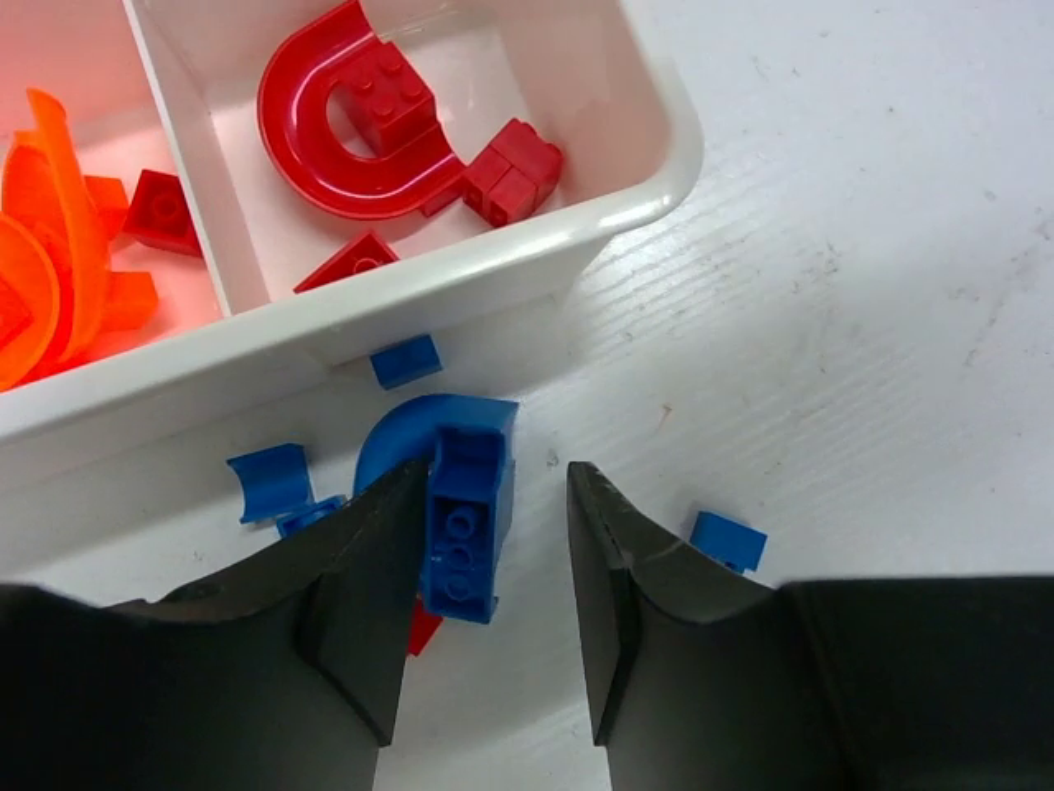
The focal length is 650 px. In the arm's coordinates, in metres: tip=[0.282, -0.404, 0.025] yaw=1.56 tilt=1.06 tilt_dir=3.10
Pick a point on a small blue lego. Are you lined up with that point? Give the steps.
Small blue lego: at (722, 539)
Spot straight below the gripper: (505, 474)
Gap right in the image ≈ 0.053 m
Gap up in the image ≈ -0.015 m
Image right, in the arm's axes = (cos(yaw), sin(yaw)) = (cos(1.56), sin(1.56)) = (0.011, 1.000)
Image up, in the arm's axes = (-sin(yaw), cos(yaw)) = (-1.000, 0.011)
Move = gap right · image right + gap up · image up = 0.053 · (0.011, 1.000) + (-0.015) · (-1.000, 0.011) = (0.016, 0.053) m
Goal = tip + move = (0.282, -0.404) + (0.016, 0.053) = (0.298, -0.351) m
Length of the move = √(0.016² + 0.053²) = 0.055 m
Lined up (within 0.02 m)? 0.055 ≥ 0.02, so no
